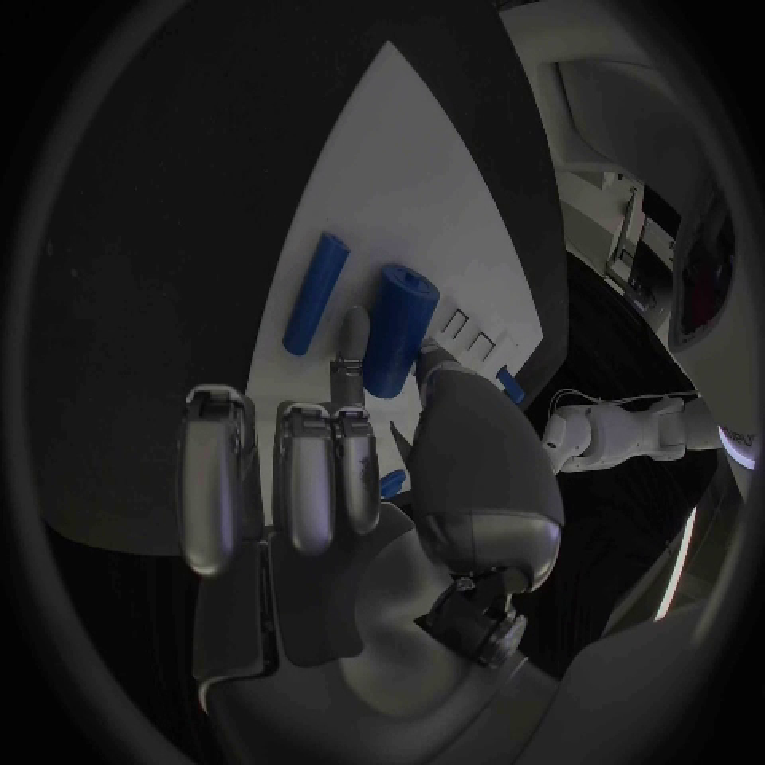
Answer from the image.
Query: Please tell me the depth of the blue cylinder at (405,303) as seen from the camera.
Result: 10.1 centimeters
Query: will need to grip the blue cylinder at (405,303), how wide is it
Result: 2.8 centimeters
